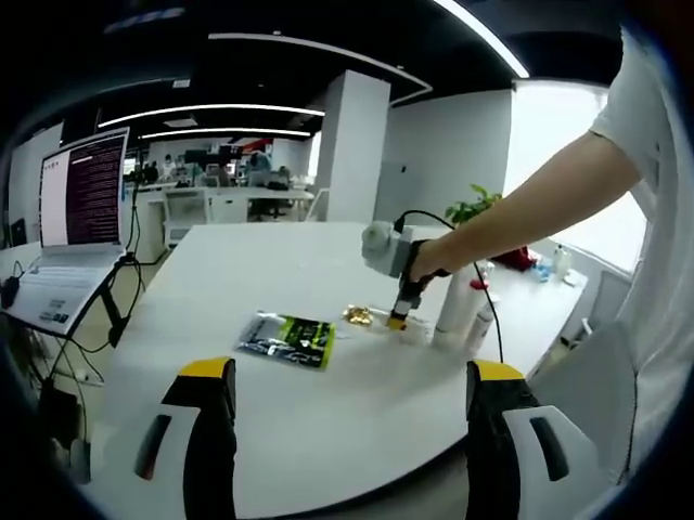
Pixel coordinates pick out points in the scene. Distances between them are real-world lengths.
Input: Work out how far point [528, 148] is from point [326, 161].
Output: That's roughly 257.8 centimeters.
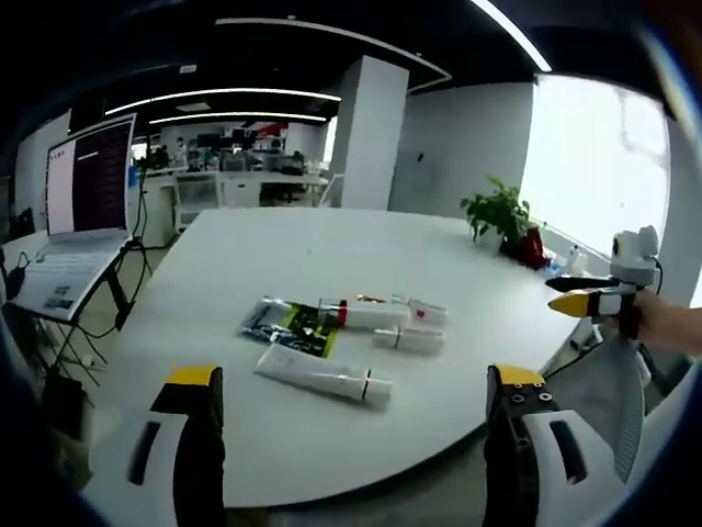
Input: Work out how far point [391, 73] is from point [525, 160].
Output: That's roughly 205.9 centimeters.
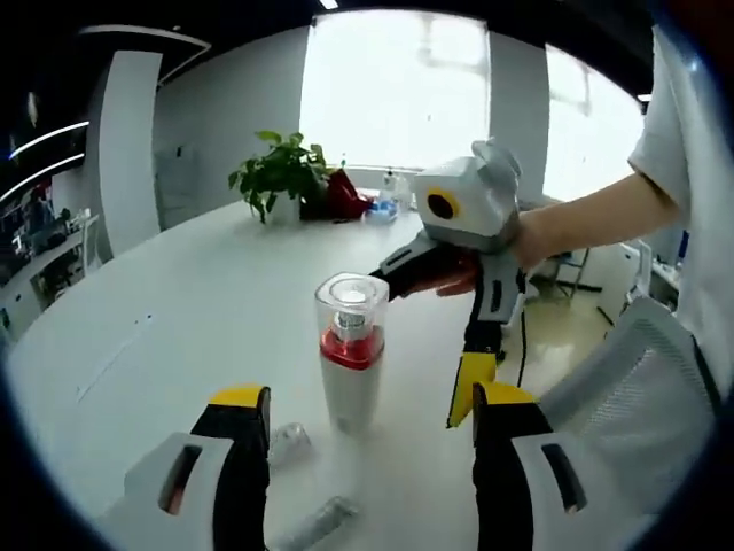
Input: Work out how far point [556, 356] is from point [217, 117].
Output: That's roughly 396.3 centimeters.
